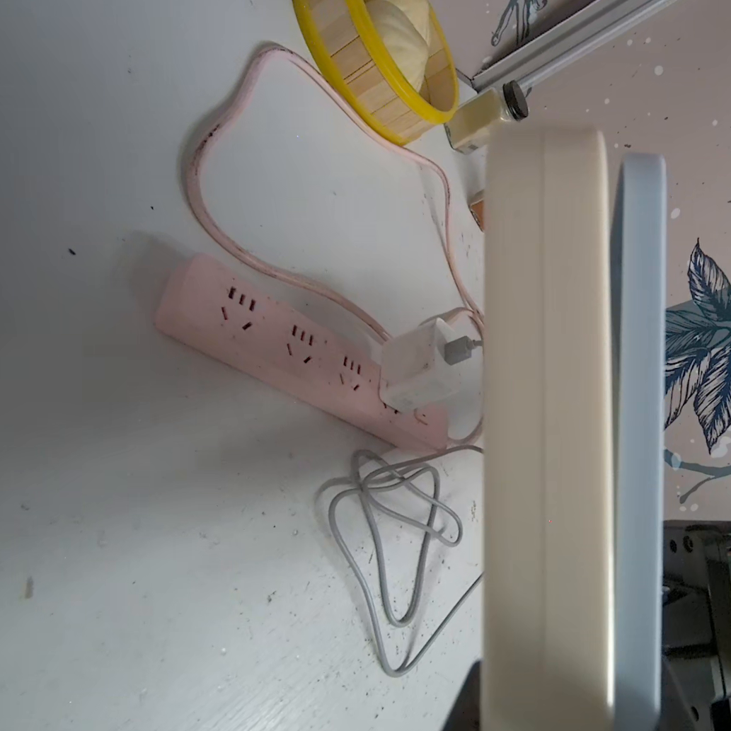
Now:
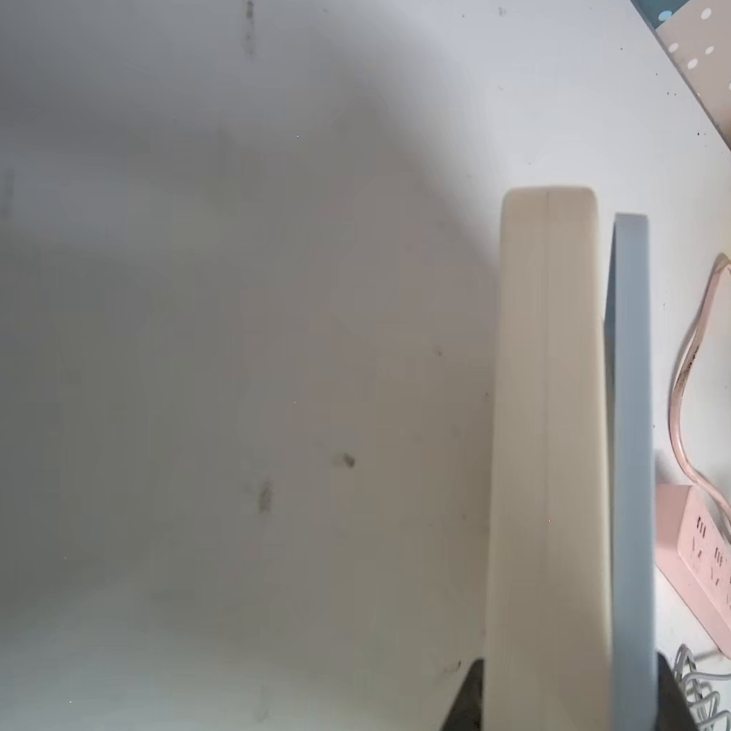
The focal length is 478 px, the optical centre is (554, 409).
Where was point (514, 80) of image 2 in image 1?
out of view
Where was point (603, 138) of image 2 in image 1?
out of view
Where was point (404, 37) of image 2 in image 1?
out of view
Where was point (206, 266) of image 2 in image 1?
out of view
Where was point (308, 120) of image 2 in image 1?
out of view
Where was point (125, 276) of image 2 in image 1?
out of view
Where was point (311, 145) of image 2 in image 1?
out of view
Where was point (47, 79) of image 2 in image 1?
out of view
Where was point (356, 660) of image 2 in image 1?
out of view
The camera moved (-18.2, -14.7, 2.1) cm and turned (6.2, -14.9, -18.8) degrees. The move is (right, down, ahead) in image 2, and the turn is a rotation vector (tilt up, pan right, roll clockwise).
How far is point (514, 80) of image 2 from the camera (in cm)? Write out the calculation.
In image 1: out of view, so can't triangulate
Estimated depth ≈ 20.8 cm
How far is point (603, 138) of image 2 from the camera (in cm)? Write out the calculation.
In image 1: out of view, so can't triangulate
Estimated depth ≈ 27.2 cm
